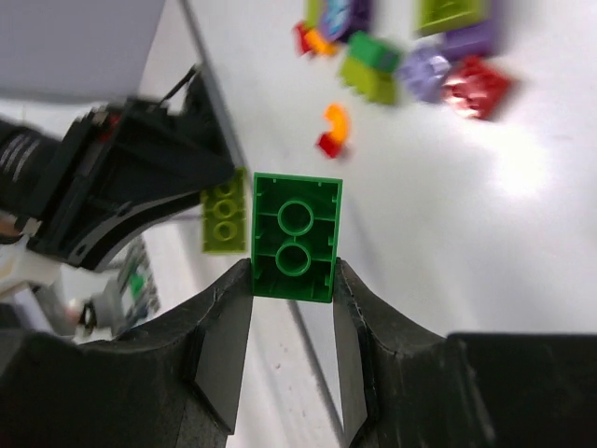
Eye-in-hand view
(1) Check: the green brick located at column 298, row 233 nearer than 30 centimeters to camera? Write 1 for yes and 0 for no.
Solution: 1
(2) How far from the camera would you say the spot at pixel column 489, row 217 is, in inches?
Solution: Measured from the camera, the spot at pixel column 489, row 217 is 10.3 inches away.
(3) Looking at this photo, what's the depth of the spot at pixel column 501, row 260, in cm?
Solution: Seen from the camera, the spot at pixel column 501, row 260 lies at a depth of 25.6 centimeters.
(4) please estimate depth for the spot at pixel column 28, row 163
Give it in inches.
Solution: The spot at pixel column 28, row 163 sits 8.6 inches from the camera.
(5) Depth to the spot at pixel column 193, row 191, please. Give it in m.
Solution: From the lens, the spot at pixel column 193, row 191 is about 0.249 meters away.
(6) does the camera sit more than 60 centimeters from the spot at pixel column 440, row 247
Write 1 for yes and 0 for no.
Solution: 0
